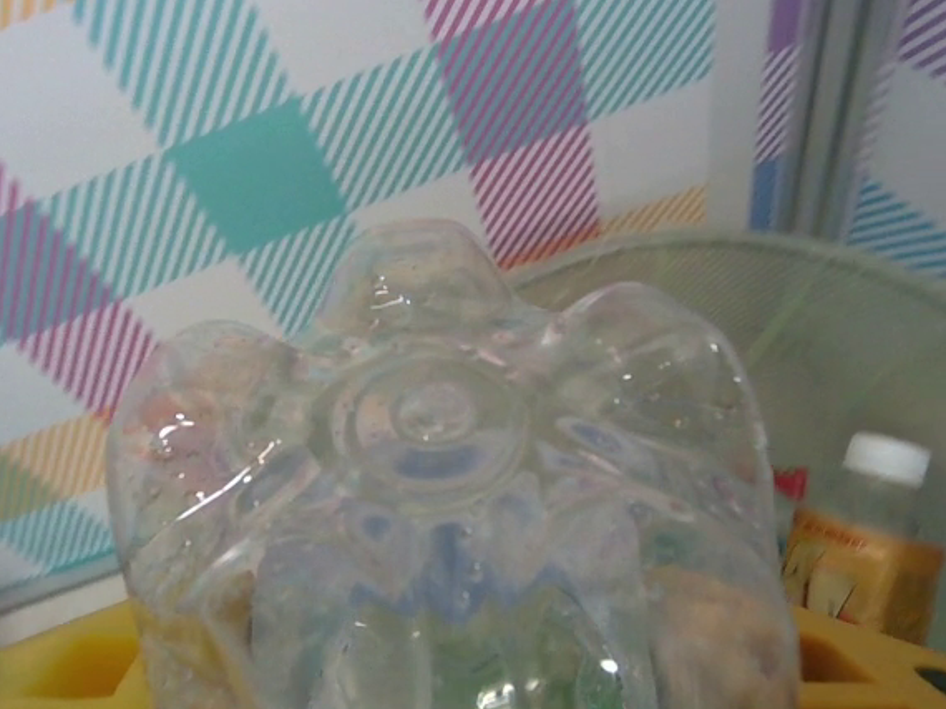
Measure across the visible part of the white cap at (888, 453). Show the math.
Real span ~ 1.8 cm
Edge pixels: (881, 479), (893, 439)
Span in pixels = sqrt((893 - 881)**2 + (479 - 439)**2) = 42 px
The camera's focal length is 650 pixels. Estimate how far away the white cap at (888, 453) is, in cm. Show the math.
Depth = focal length * real span / span in pixels = 650 * 1.8 / 42 = 27.9 cm
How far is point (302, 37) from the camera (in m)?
0.363
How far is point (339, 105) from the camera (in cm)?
39.5
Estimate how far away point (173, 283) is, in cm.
45.8
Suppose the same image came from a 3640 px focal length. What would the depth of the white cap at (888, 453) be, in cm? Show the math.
Depth = focal length * real span / span in pixels = 3640 * 1.8 / 42 = 156.0 cm
